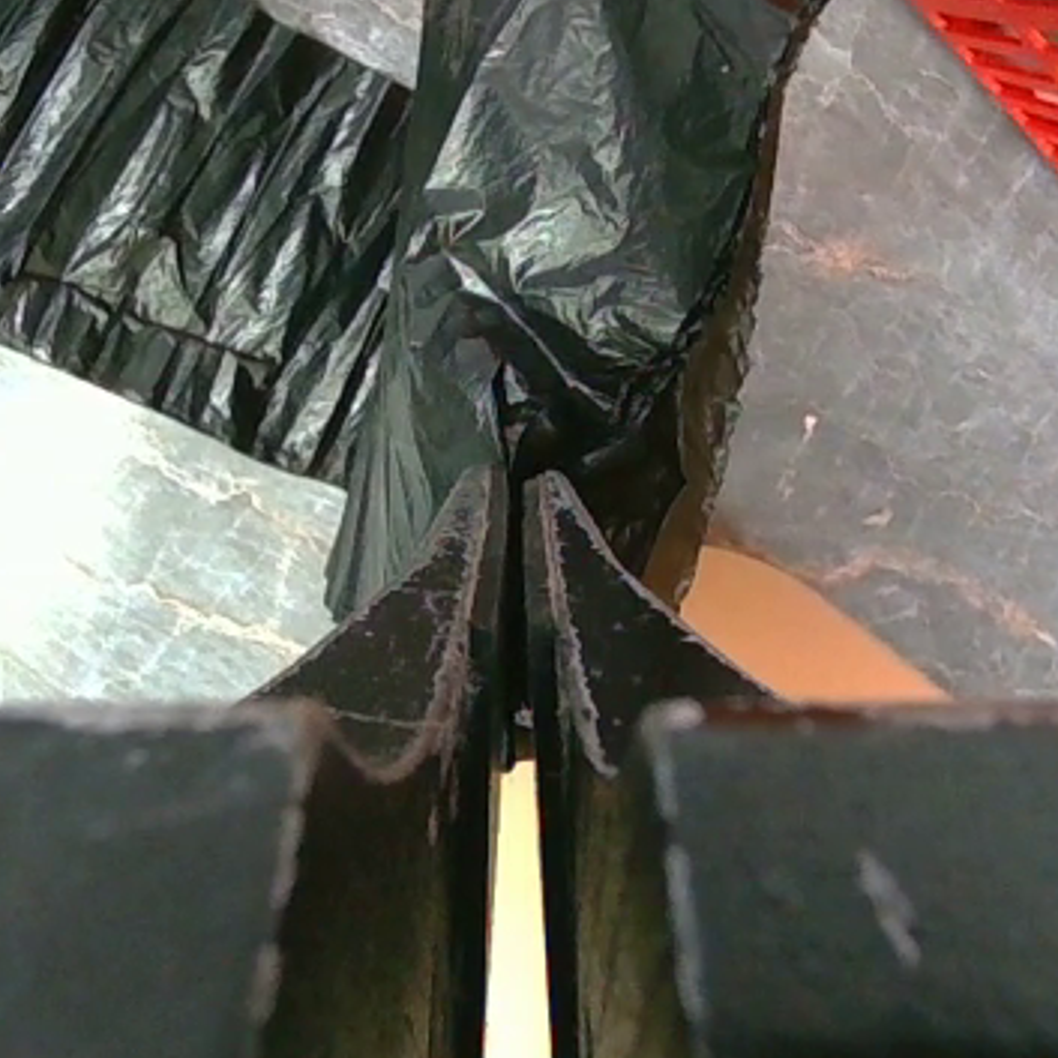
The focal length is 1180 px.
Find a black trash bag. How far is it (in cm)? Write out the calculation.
Position in the image: (609, 55)
Opposite edges: (401, 247), (746, 323)
Size in the image = sqrt((746 - 401)^2 + (323 - 247)^2) = 353 px
Real size: about 4.8 cm
Distance = focal length * real size / size in the image = 1180 * 4.8 / 353 = 16.0 cm
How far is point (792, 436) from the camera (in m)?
0.395
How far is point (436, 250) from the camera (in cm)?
15.7
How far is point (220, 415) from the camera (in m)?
0.344
